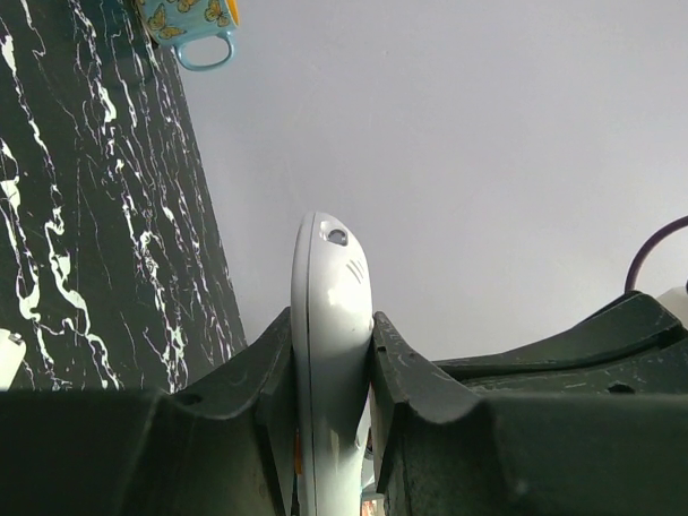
So how far away from us is the spot at pixel x=25, y=114 in this picture? Its depth is about 0.316 m.
Find the distance between the spot at pixel x=661, y=11 and the spot at pixel x=65, y=229. roughly 0.914 m
Does the spot at pixel x=228, y=289 or the spot at pixel x=204, y=326 sit farther from the camera? The spot at pixel x=228, y=289 is deeper.
Could you estimate how far the spot at pixel x=661, y=11 is from the camera? It's 0.725 m away.
Is the spot at pixel x=302, y=377 farther from the camera than the spot at pixel x=65, y=229? Nope.
what is distance of the spot at pixel x=233, y=380 to the camera Its depth is about 0.085 m.
